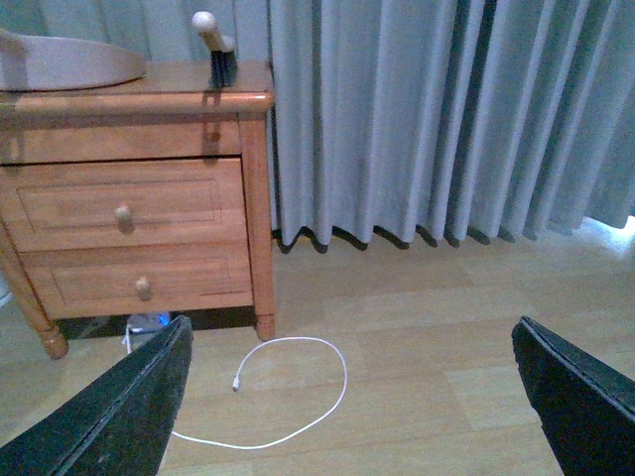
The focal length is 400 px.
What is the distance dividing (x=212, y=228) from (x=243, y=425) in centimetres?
34.4

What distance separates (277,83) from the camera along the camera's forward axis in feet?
2.80

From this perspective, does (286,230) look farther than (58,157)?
Yes

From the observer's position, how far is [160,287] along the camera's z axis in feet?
2.33

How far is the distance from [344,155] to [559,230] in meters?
0.73

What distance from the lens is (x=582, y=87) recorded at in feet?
2.92

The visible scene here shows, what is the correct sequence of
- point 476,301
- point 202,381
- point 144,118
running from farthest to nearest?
1. point 476,301
2. point 202,381
3. point 144,118

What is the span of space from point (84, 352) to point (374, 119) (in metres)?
0.79

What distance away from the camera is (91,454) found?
0.07m

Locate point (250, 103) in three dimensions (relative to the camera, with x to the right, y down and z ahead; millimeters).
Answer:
(-95, -198, 561)

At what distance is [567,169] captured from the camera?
39.80 inches

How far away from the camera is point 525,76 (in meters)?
0.86

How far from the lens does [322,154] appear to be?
914mm

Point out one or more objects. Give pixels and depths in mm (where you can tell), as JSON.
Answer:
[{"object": "white cable", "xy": [345, 380]}, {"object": "wooden floor", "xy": [446, 328], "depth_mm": 901}]

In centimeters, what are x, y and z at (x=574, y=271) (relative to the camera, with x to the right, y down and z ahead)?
(71.2, 7.9, 108.3)

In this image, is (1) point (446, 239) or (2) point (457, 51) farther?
(1) point (446, 239)

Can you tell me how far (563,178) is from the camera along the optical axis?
1023 mm

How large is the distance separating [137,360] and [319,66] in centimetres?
86.0
